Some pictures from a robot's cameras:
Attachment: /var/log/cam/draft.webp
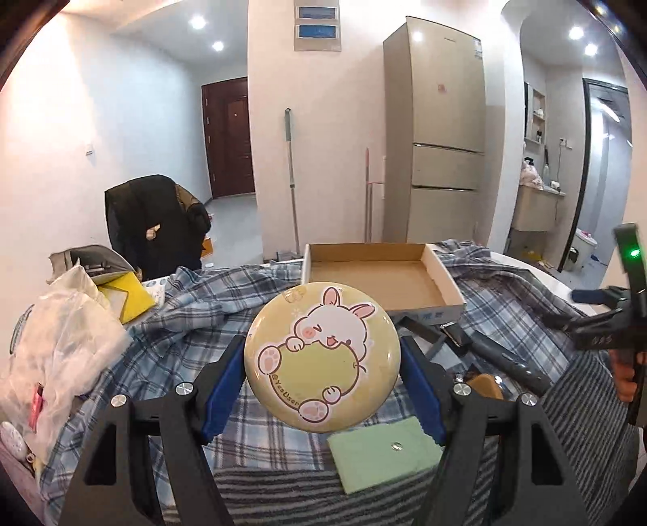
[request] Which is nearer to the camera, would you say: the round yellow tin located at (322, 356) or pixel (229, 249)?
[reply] The round yellow tin located at (322, 356)
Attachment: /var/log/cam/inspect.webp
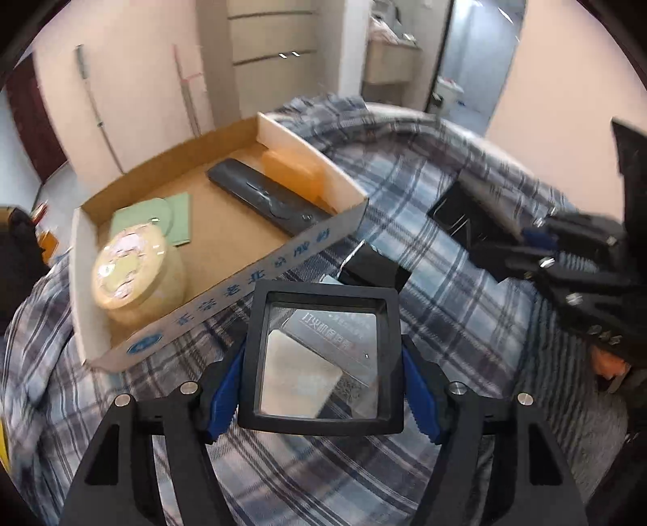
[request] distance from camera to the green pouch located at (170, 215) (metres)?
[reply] Around 0.20 meters
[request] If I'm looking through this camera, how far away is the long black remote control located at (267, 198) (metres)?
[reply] Around 0.21 meters
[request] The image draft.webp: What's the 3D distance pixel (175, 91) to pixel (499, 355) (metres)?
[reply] Around 3.95 meters
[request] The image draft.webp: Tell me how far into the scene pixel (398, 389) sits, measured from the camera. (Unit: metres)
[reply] Around 0.26 meters
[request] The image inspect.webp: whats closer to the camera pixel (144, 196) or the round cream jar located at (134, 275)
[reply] The round cream jar located at (134, 275)
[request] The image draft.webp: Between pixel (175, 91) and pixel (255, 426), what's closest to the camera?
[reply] Pixel (255, 426)
